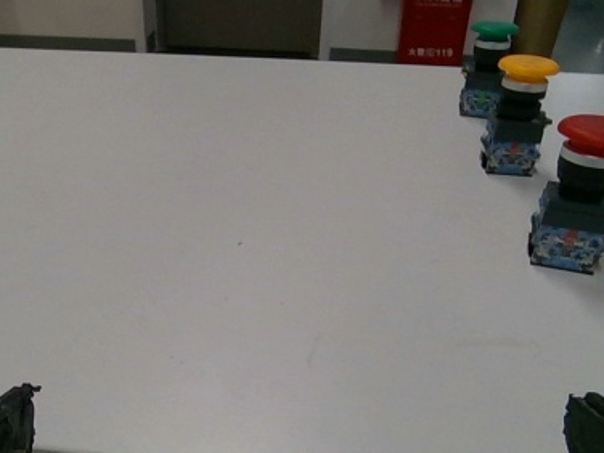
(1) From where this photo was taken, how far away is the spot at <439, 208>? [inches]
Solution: 16.1 in
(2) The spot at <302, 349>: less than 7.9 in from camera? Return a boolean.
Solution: false
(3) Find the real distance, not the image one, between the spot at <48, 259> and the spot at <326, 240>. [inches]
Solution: 6.1 in
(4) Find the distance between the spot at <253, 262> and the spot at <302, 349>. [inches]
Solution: 3.1 in
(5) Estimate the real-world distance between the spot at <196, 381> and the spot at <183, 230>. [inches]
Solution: 5.2 in
